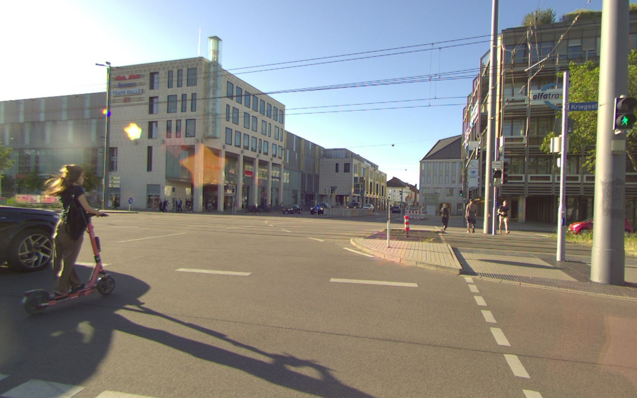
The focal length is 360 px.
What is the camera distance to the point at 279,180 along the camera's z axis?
243 feet

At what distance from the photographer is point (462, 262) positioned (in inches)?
313

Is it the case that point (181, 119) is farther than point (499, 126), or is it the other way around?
point (181, 119)

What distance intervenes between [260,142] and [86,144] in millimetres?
28210

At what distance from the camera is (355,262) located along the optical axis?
7.72m

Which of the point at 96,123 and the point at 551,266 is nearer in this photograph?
the point at 551,266

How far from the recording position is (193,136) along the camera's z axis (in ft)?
165

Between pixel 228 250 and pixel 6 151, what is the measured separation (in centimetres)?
3628

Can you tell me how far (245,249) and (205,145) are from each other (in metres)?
49.1

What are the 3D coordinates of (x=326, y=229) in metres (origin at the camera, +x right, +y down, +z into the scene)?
(0.33, 1.25, 15.36)

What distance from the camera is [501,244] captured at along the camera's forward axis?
11600 mm

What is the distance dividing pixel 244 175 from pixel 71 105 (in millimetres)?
29930

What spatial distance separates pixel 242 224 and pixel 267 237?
17.2 ft

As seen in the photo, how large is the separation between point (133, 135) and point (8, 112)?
2843 centimetres

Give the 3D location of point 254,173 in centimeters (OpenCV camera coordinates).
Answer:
(-1163, -441, 6490)

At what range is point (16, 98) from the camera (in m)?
61.4

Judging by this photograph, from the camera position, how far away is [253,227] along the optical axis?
14.9m

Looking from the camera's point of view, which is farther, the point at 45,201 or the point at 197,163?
the point at 197,163

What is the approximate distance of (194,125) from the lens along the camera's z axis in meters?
50.6

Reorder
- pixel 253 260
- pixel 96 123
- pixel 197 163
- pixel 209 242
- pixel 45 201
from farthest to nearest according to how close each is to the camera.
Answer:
1. pixel 96 123
2. pixel 197 163
3. pixel 209 242
4. pixel 253 260
5. pixel 45 201

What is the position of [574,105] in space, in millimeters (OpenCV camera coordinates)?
(4739, -1659, 6824)

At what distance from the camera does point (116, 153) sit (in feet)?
179

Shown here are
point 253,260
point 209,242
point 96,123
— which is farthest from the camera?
point 96,123
